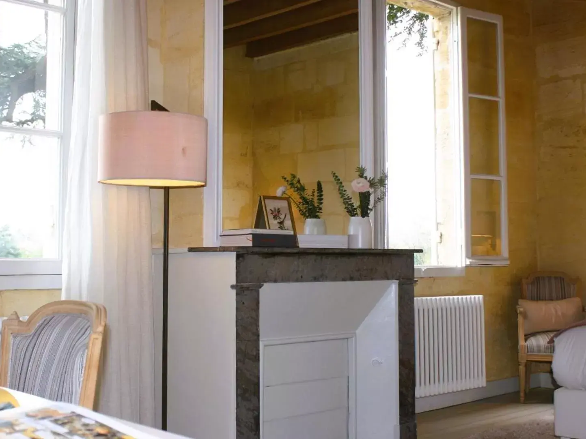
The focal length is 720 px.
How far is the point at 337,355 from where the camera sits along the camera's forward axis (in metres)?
3.61

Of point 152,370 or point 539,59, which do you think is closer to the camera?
point 152,370

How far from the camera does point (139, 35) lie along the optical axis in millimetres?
3197

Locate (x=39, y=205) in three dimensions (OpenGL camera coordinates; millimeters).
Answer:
(-1137, 64, -3194)

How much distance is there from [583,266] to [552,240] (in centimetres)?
30

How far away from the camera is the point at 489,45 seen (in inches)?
206

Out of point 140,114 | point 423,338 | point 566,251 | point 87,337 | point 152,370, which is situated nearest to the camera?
point 87,337

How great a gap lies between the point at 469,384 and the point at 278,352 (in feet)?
6.89

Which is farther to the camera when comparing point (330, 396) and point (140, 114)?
point (330, 396)

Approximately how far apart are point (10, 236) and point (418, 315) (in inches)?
102

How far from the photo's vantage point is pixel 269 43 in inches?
138

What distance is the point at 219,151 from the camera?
3349 mm

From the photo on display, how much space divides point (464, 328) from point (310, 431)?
1848 mm

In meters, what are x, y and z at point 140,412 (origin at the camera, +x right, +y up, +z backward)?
(-0.66, -0.84, -3.11)

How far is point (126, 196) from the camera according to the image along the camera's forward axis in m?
3.08

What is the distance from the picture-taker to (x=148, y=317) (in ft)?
10.3

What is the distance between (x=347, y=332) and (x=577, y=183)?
2777 millimetres

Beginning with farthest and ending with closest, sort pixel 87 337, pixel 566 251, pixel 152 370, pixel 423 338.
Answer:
1. pixel 566 251
2. pixel 423 338
3. pixel 152 370
4. pixel 87 337

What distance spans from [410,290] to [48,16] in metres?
2.18

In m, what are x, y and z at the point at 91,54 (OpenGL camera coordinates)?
(-0.87, 0.72, -3.11)

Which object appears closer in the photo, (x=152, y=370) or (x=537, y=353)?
(x=152, y=370)

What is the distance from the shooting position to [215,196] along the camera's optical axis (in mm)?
3333

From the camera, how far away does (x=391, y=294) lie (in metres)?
3.60
